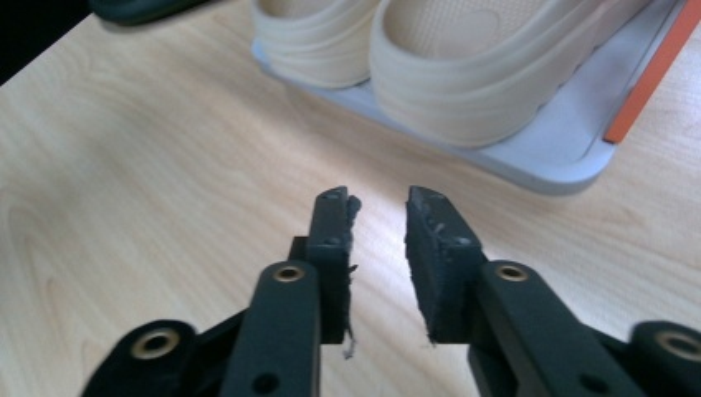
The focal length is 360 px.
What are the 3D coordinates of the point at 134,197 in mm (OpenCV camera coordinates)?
(-146, -1, 243)

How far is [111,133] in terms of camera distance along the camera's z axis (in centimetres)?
28.2

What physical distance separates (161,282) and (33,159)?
190 millimetres

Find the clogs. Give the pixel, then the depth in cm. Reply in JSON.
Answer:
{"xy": [462, 66], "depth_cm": 14.1}

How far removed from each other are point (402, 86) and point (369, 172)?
5.8 centimetres

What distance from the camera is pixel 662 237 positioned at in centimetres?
15.1

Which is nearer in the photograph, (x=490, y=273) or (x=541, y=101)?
(x=490, y=273)

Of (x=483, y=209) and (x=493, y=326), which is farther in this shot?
(x=483, y=209)

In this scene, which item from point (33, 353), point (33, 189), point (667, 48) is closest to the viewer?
point (667, 48)

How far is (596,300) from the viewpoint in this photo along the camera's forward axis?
0.483 feet

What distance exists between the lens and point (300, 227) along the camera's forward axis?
0.20 metres

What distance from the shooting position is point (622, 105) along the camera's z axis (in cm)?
17.0

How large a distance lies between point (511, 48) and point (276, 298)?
0.13 metres

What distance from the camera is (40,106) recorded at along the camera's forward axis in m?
0.33

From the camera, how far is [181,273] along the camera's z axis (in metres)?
0.20

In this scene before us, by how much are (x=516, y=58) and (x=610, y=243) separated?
9.0 centimetres

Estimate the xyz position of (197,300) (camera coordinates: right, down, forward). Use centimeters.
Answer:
(-8.2, 5.5, 19.5)

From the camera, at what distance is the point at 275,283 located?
0.07 m
